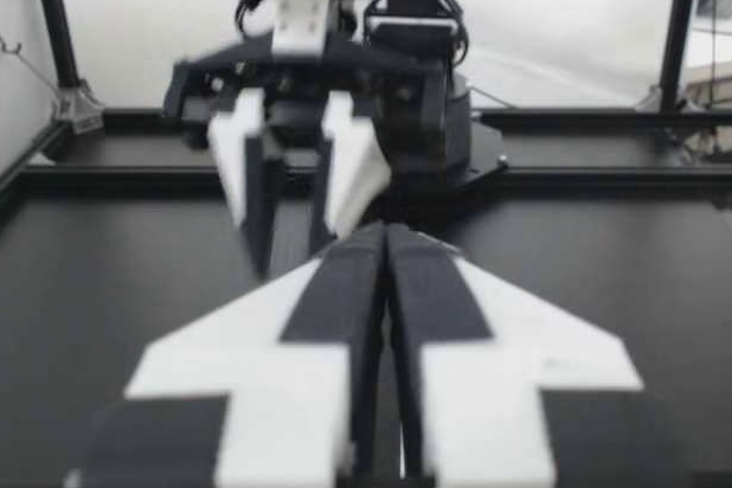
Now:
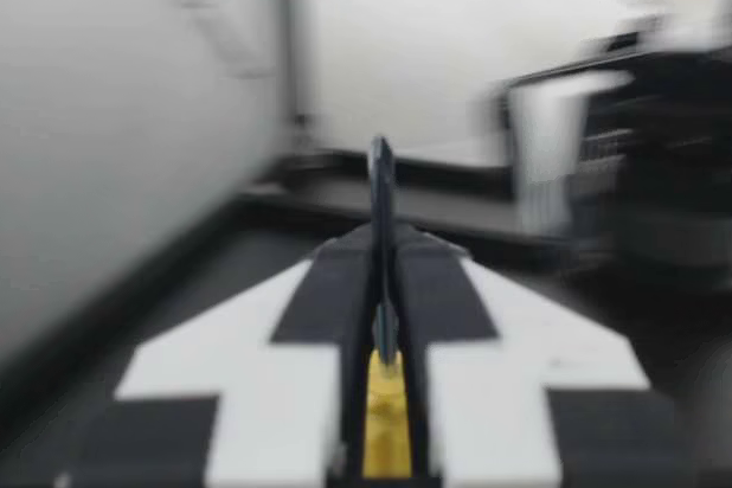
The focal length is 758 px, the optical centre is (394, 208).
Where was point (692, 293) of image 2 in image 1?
[438, 192]
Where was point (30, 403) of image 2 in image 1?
out of view
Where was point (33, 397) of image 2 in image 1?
out of view
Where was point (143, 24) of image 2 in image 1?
out of view
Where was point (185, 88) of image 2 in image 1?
out of view
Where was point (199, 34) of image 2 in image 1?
out of view
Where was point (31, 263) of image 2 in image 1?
out of view
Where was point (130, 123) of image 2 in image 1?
out of view
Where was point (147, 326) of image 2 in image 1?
out of view
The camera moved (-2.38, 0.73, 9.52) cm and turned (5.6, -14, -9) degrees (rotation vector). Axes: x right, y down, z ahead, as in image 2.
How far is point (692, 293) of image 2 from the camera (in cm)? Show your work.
Match in image 1: (438, 192)
Lens distortion: small
With the camera's turn undone = (438, 192) rotated by (-5.6, 14, 9) degrees = (626, 290)
Parallax in x = 626 - 692 = -66 px
Pixels from centre = 626 - 394 = 232 px
Depth = (focal length · move right - pixels from centre · move ahead) / parallax = (758 · (-2.38) - 232 · 9.52) / (-66) = (-1804.04 - 2208.64) / (-66) = -4012.68 / (-66) = 60.8 cm
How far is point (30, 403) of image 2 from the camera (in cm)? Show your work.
Match in image 1: out of view, so can't triangulate
Estimated depth ≈ 48.8 cm
